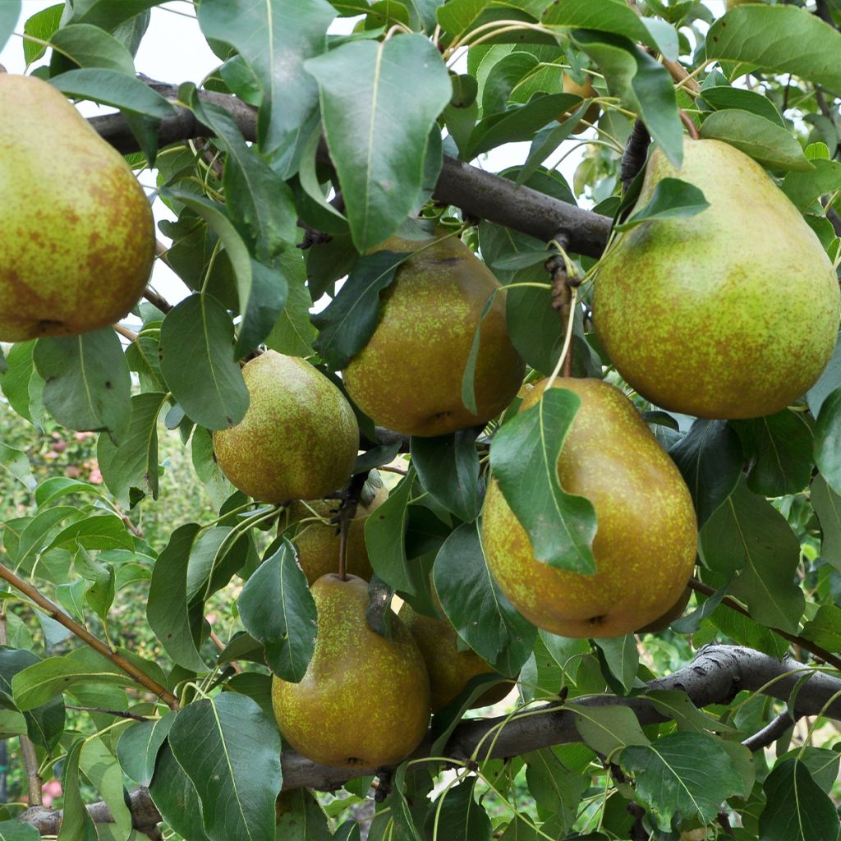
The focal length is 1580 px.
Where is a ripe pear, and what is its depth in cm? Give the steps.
Location: (623, 525)
Opposite edges: (581, 636), (626, 398)
Apparent size = √((626 − 581)² + (636 − 398)²) = 242 px
True size ≈ 9.6 cm
Distance = focal length × true size / apparent size = 1580 × 9.6 / 242 = 62.7 cm
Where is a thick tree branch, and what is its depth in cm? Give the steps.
Location: (450, 181)
Opposite edges: (93, 118), (609, 228)
Apparent size = √((609 − 93)² + (228 − 118)²) = 528 px
True size ≈ 24.4 cm
Distance = focal length × true size / apparent size = 1580 × 24.4 / 528 = 73.0 cm
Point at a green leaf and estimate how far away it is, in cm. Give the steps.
Location: (380, 126)
Opposite edges: (370, 247), (388, 39)
Apparent size = √((388 − 370)² + (247 − 39)²) = 209 px
True size ≈ 7.6 cm
Distance = focal length × true size / apparent size = 1580 × 7.6 / 209 = 57.5 cm
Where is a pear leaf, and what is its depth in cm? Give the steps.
Location: (540, 483)
Opposite edges: (527, 409), (566, 568)
Apparent size = √((566 − 527)² + (568 − 409)²) = 164 px
True size ≈ 6.2 cm
Distance = focal length × true size / apparent size = 1580 × 6.2 / 164 = 59.7 cm
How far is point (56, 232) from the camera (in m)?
0.58
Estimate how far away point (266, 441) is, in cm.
89.3
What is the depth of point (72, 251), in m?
0.59
